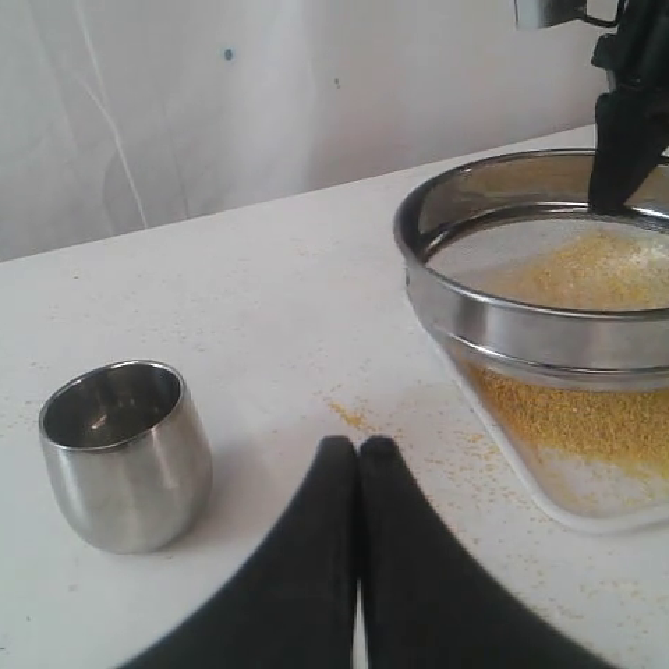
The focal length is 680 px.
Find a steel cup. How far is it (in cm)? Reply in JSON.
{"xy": [128, 452], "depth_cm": 30.7}
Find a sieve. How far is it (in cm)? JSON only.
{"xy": [587, 328], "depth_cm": 33.0}
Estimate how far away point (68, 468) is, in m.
0.307
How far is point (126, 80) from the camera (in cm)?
71.0
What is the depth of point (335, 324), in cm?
51.2
